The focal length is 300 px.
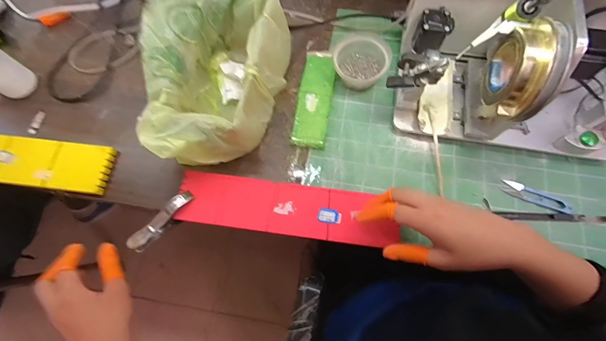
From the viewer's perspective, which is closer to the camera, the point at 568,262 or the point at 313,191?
the point at 568,262

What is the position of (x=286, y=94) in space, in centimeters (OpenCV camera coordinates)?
(-3.1, -13.9, 54.8)

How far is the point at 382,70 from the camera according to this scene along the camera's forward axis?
52.2cm

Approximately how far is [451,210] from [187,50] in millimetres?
438

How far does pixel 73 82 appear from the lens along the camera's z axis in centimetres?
56.6

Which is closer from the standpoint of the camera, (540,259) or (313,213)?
(540,259)

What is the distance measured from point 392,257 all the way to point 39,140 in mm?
619

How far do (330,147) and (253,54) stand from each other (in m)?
0.193

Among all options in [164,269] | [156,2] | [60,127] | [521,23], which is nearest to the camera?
[521,23]

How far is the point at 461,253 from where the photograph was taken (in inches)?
12.94

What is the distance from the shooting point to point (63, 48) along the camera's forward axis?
0.600 metres

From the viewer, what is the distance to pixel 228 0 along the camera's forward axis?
483mm

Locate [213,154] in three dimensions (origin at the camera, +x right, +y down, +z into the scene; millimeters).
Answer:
(-136, -24, 454)

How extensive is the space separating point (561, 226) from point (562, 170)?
0.304ft

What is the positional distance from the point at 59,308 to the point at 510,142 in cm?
68.6

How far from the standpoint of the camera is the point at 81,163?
1.658 ft

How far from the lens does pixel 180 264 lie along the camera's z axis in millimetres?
1149

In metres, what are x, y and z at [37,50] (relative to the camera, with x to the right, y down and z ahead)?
(-0.539, -0.244, 0.607)

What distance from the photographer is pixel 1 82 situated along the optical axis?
1.751ft

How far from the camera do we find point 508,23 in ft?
1.188

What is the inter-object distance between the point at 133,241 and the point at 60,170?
7.56 inches

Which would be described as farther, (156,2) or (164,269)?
(164,269)

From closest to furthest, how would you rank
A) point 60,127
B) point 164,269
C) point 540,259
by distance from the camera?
point 540,259 → point 60,127 → point 164,269
